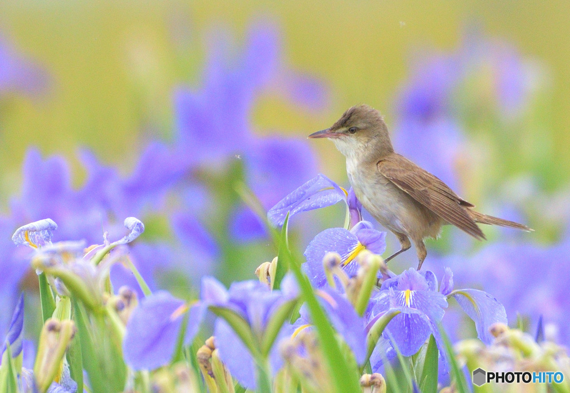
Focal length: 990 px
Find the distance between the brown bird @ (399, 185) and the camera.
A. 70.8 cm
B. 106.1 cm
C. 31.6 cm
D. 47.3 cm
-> A
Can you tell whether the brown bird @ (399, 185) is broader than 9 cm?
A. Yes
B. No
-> B
